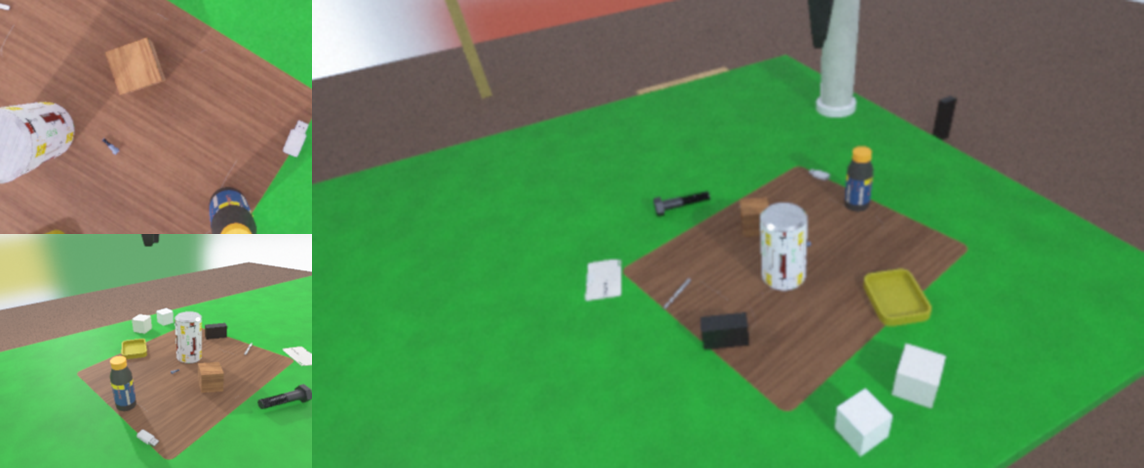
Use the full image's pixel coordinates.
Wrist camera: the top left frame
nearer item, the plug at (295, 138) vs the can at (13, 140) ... The can
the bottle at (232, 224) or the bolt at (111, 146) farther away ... The bolt
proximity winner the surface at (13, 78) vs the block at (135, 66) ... The block at (135, 66)
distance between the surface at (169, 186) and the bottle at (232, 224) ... 119 mm
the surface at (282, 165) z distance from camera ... 440 mm
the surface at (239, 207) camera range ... 377 mm
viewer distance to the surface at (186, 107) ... 446 mm
